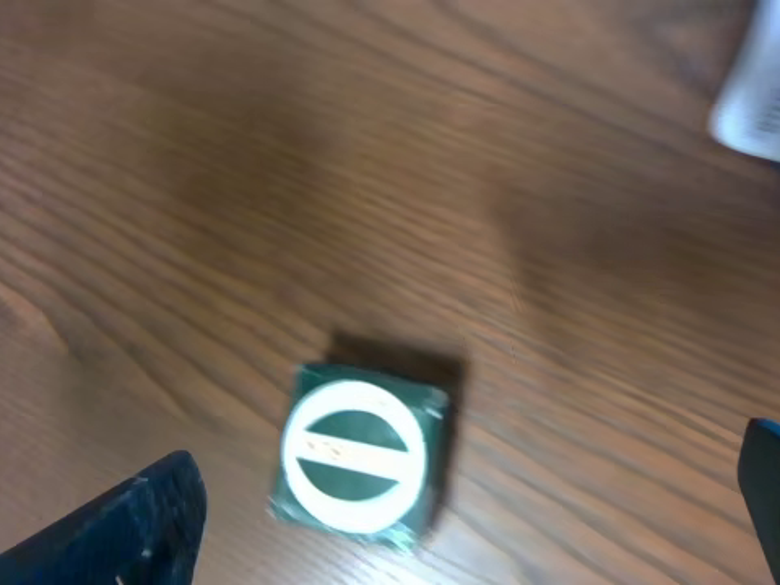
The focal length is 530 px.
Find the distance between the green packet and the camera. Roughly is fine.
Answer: 8 inches.
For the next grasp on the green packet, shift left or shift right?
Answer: Left.
